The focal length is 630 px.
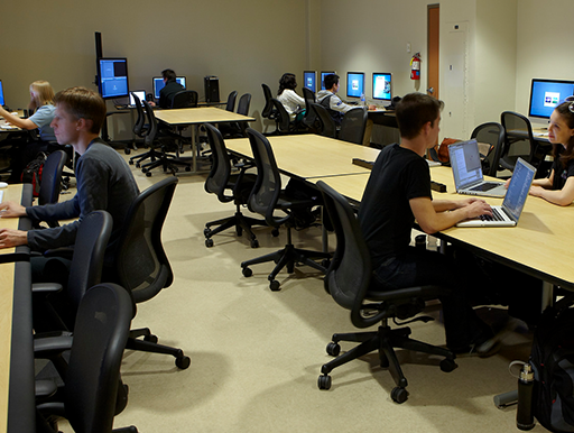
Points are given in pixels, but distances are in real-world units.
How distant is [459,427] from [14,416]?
1.72 meters

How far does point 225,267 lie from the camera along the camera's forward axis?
4.63m

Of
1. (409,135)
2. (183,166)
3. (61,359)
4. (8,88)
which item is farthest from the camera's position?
(8,88)

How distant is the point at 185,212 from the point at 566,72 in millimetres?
4261

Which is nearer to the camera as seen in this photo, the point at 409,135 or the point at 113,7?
the point at 409,135

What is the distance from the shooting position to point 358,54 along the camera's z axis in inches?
427

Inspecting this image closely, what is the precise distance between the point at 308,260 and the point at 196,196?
292cm

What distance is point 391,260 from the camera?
2.71 m

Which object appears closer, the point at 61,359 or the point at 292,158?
the point at 61,359

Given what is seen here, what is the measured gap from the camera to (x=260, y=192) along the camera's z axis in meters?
4.37

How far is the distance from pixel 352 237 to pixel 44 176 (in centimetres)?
197

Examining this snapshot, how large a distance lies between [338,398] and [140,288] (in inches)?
39.9

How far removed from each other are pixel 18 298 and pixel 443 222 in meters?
1.64

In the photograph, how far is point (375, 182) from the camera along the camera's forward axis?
2746 mm

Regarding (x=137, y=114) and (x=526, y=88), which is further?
(x=137, y=114)

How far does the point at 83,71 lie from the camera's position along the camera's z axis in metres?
11.3

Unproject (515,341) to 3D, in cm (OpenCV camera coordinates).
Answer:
(118, 65, 324)

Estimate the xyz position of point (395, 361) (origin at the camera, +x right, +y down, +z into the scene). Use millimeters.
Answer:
(490, 653, 2861)

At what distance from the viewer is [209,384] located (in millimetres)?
3001

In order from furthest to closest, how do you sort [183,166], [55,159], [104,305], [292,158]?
[183,166] > [292,158] > [55,159] > [104,305]

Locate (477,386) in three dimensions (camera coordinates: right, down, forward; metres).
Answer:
(0.86, 0.76, 2.83)

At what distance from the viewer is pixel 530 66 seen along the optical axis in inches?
277

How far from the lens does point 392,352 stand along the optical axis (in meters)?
2.92
